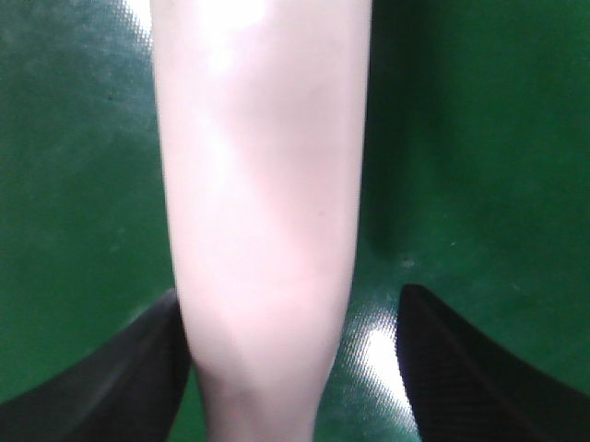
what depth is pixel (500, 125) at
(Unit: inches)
around 5.4 in
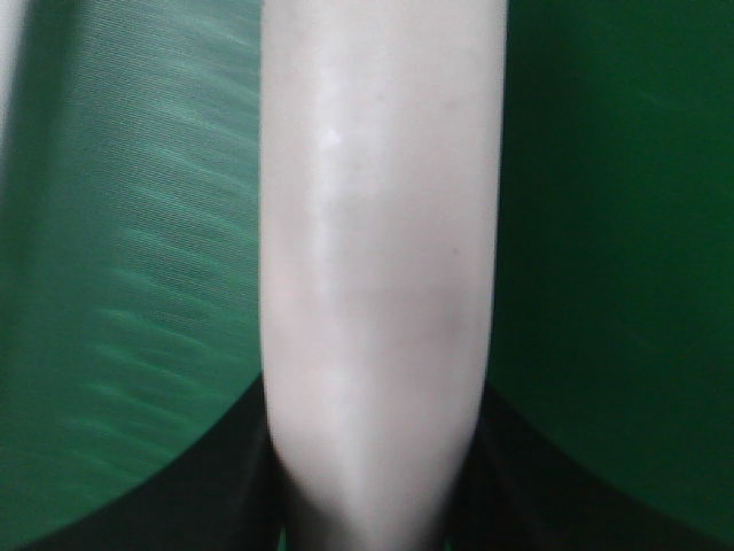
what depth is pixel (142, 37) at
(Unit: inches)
around 10.2 in
